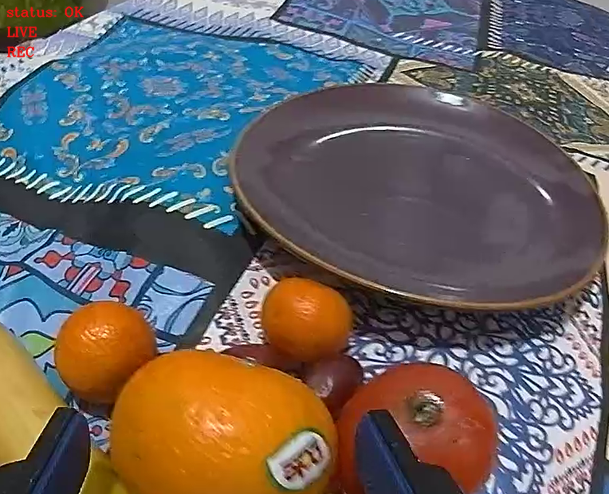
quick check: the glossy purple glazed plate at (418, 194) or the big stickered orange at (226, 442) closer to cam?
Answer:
The big stickered orange is closer to the camera.
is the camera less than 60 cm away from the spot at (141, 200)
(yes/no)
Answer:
Yes
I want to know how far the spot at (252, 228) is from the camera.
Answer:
I'd estimate 23.2 cm.
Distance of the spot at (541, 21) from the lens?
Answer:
Depth: 47.9 cm.
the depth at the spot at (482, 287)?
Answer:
19.3 cm, roughly.
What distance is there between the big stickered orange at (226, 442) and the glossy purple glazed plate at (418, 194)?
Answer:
That's roughly 17.8 cm.
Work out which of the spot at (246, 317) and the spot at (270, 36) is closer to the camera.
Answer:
The spot at (246, 317).
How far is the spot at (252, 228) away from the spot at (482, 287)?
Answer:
Best guess: 10.8 cm.
